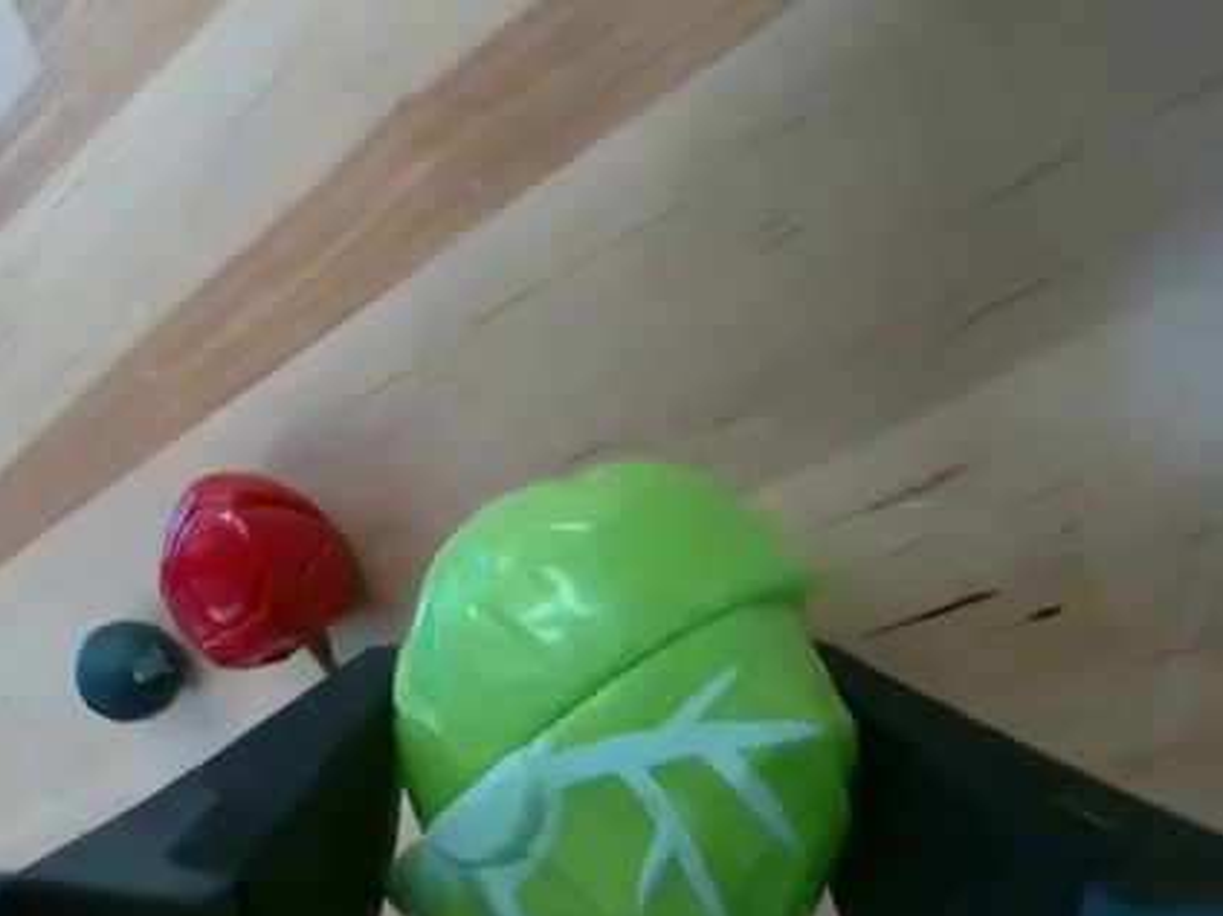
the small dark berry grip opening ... 1.6 cm
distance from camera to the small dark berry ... 13.8 cm
